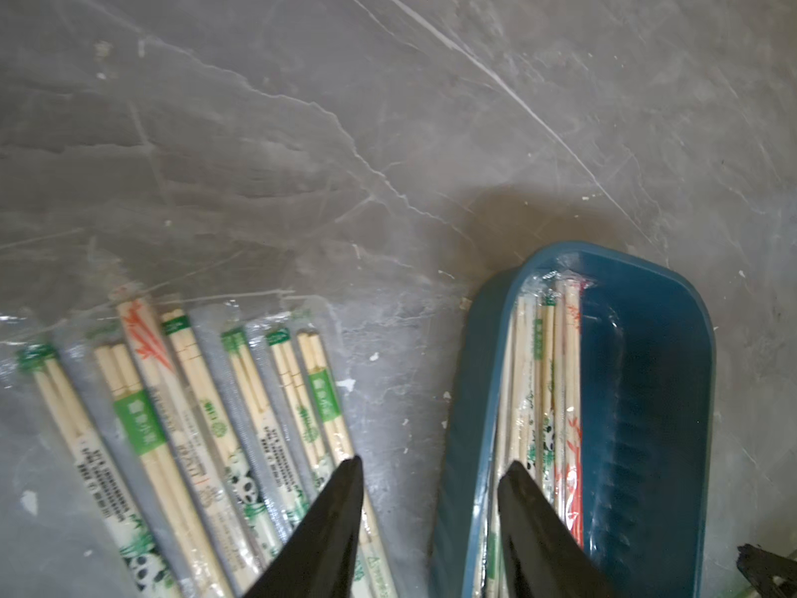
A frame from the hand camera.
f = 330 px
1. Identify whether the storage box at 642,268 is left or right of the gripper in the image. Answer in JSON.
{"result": "right"}
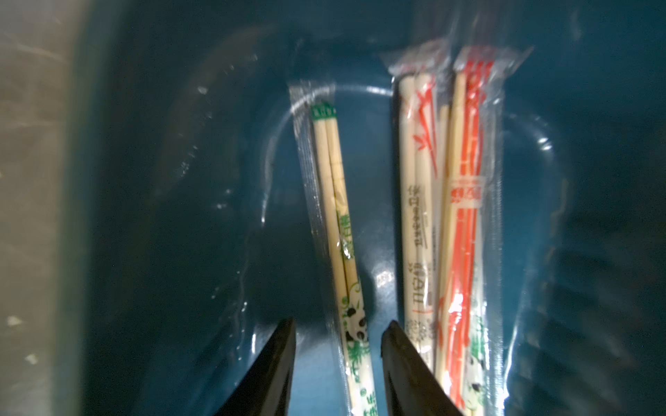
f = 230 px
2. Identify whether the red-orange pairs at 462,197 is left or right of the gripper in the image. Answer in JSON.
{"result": "right"}
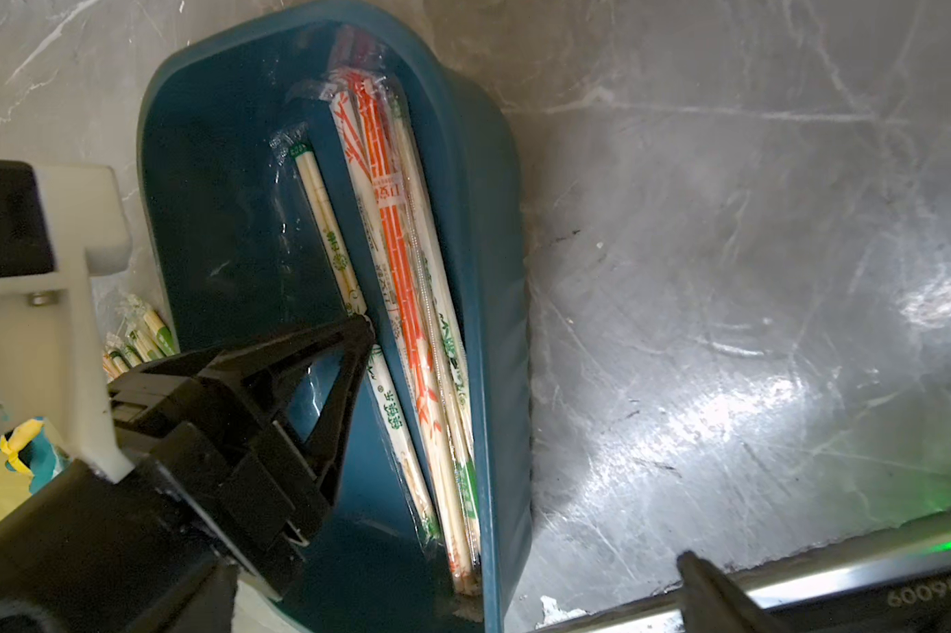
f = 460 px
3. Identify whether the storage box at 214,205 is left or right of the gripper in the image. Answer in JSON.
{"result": "left"}
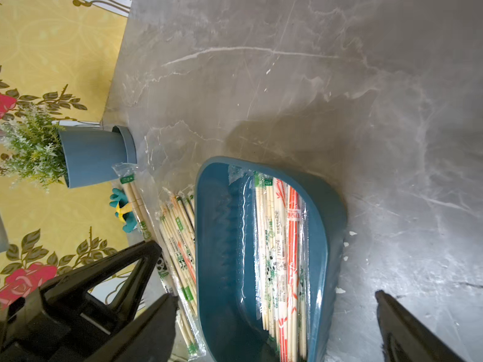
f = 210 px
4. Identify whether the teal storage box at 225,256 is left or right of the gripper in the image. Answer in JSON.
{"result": "left"}
